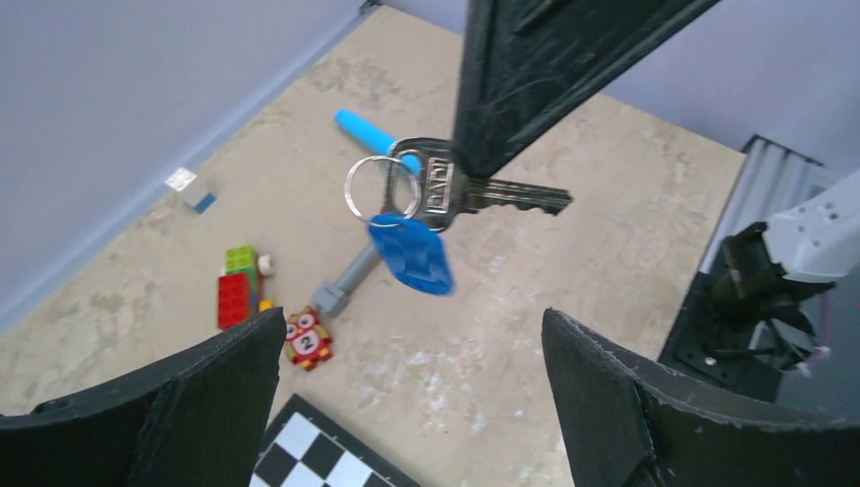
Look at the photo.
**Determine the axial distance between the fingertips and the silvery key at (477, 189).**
1.0 cm.

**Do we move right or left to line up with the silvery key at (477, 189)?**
Right.

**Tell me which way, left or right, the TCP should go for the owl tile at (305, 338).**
Left.

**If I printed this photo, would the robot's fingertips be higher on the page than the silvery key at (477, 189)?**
No.

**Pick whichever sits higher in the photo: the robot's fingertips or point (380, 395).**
The robot's fingertips.

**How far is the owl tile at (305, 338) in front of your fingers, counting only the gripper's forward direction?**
18.8 cm.

